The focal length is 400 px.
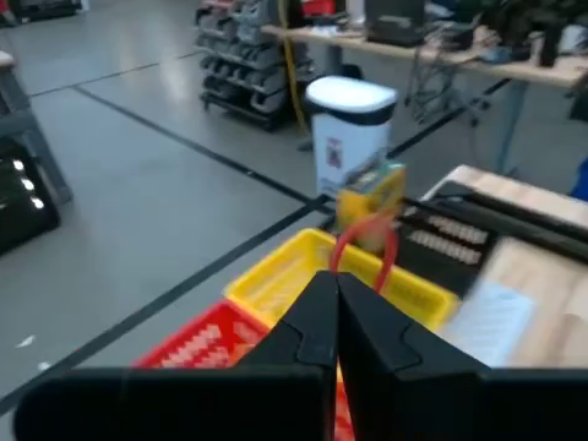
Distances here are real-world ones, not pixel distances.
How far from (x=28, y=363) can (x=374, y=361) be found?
1.834 m

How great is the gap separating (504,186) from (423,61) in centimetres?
130.5

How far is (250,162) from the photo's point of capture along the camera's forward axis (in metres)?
2.665

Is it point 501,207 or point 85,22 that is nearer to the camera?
point 501,207

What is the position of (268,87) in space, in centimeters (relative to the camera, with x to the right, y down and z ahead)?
(-17.7, -93.8, 280.9)

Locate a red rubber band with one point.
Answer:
(364, 249)

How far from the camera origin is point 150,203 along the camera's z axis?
2337 mm

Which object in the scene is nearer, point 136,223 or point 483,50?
point 483,50

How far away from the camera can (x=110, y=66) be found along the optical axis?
14.275 ft

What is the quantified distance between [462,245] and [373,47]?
6.138 ft

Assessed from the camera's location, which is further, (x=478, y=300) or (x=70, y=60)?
(x=70, y=60)

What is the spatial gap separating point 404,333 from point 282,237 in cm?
191.6

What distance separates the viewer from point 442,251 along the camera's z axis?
0.425 m

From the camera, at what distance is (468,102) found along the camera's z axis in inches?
112.11

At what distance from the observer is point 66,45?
493.2 cm

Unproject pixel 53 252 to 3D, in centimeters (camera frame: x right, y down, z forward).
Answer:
(-123.3, 16.7, 203.4)

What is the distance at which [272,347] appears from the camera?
66 millimetres

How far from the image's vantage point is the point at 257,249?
1.930 meters
